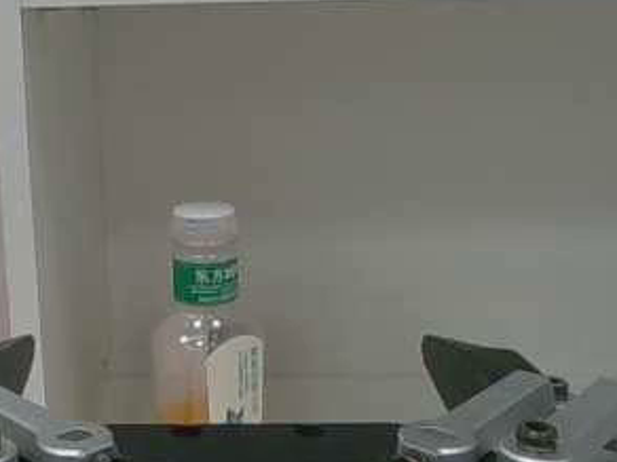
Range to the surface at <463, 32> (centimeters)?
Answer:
It's about 69.0 centimeters away.
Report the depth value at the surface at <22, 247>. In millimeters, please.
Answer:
About 460 millimeters.
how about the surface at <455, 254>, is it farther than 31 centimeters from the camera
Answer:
yes
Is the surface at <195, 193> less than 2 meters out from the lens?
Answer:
yes
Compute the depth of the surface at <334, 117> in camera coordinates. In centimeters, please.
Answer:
Around 70.0 centimeters.
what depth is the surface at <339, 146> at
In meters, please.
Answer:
About 0.707 meters.
